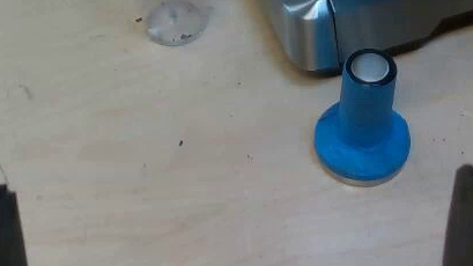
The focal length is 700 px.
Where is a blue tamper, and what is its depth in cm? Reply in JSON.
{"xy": [363, 128], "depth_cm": 35.0}
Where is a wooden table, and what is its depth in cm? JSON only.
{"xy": [9, 64], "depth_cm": 45.0}
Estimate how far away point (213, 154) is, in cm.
39.2
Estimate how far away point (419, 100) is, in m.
0.40
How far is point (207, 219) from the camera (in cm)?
36.7
